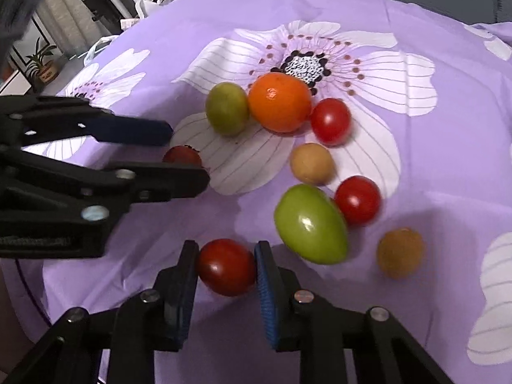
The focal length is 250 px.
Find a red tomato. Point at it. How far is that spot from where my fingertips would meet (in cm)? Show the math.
Where the fingertips would meet: pixel (231, 254), depth ≈ 12.9 cm
Red tomato: pixel (226, 266), depth ≈ 10.3 cm
Ahead = object depth - fingertip depth = 10.3 - 12.9 = -2.6 cm
Right of the fingertips ≈ -0.2 cm
Down from the fingertips ≈ -0.2 cm
Straight-line distance = √(ahead² + right² + down²) = √((-2.6)² + (-0.2)² + (-0.2)²) = 2.6 cm
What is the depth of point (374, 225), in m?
0.13
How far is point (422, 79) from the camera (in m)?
0.15
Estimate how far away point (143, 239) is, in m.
0.14
